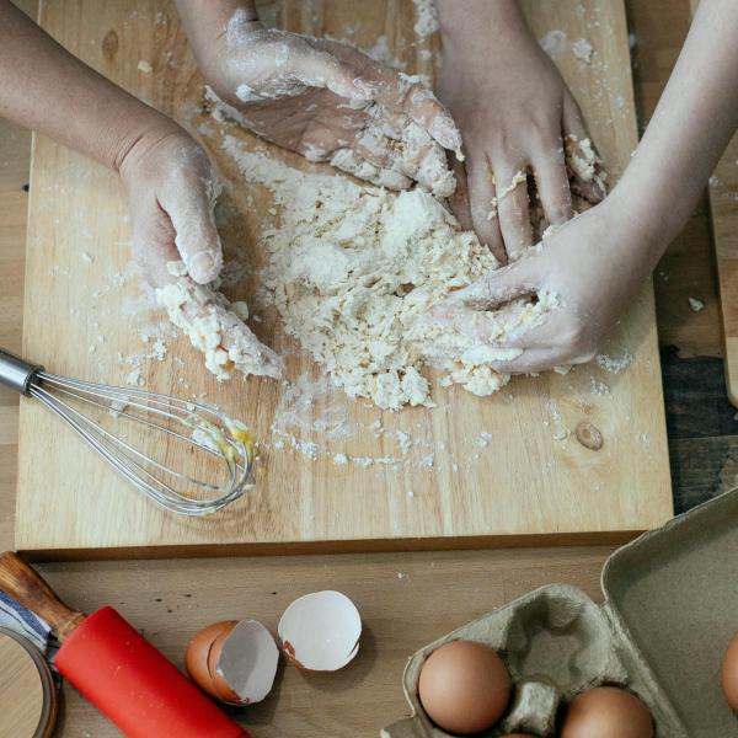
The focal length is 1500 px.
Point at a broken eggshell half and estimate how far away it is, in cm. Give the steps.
Pixel: (234, 661)
Edges: (185, 653), (276, 668)
Size in the image = sqrt((276 - 185)^2 + (668 - 653)^2) = 92 px
Physical size ≈ 4.9 cm
Depth = focal length * physical size / size in the image = 1500 * 4.9 / 92 = 79.9 cm
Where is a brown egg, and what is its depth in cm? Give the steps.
Pixel: (464, 686)
Edges: (454, 641), (475, 732)
Size in the image = sqrt((475 - 454)^2 + (732 - 641)^2) = 93 px
Physical size ≈ 4.6 cm
Depth = focal length * physical size / size in the image = 1500 * 4.6 / 93 = 74.2 cm
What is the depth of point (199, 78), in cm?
88.7
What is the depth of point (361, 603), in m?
0.827
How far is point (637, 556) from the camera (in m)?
0.777
